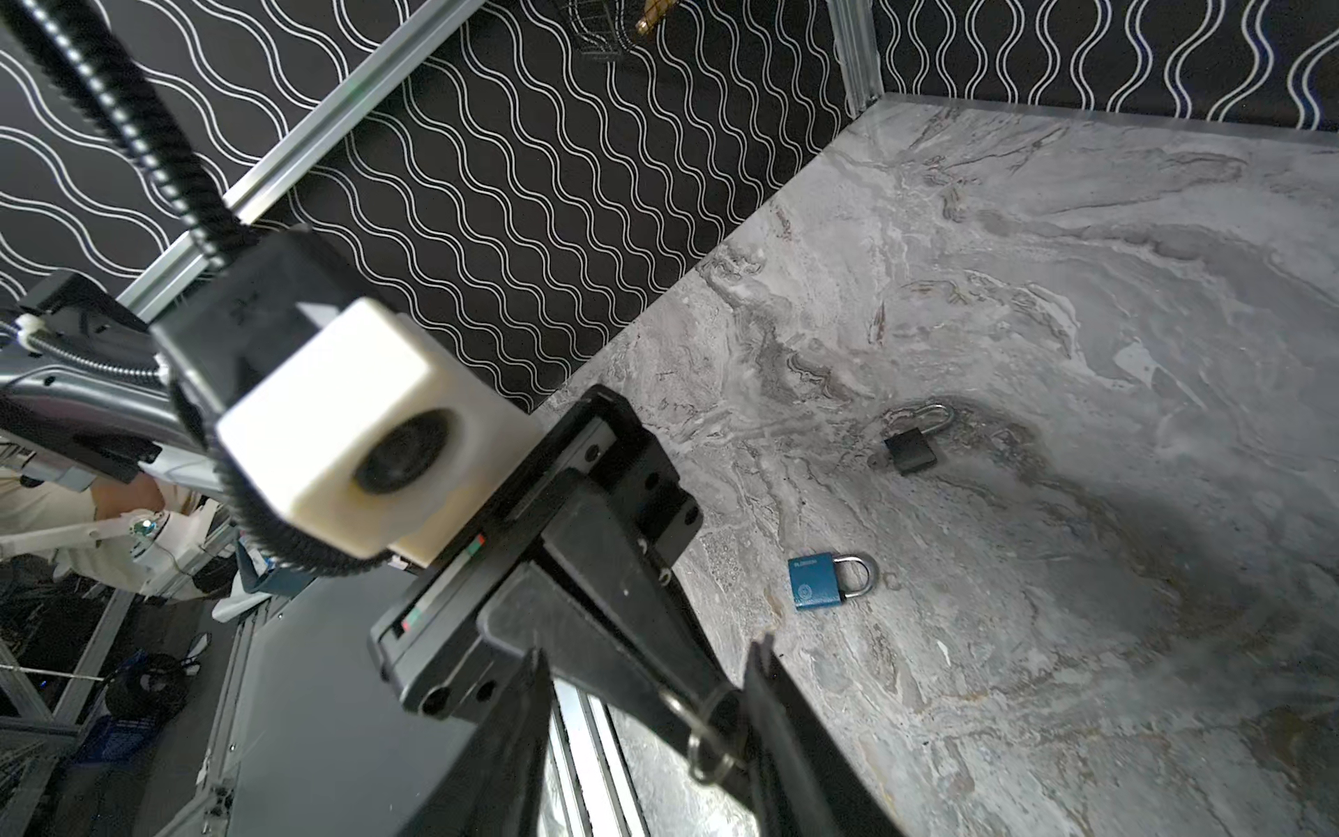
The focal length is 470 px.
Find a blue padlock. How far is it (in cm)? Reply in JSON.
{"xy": [816, 588], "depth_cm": 35.9}
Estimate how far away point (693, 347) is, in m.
0.597
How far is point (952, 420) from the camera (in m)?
0.387
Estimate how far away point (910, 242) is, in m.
0.511
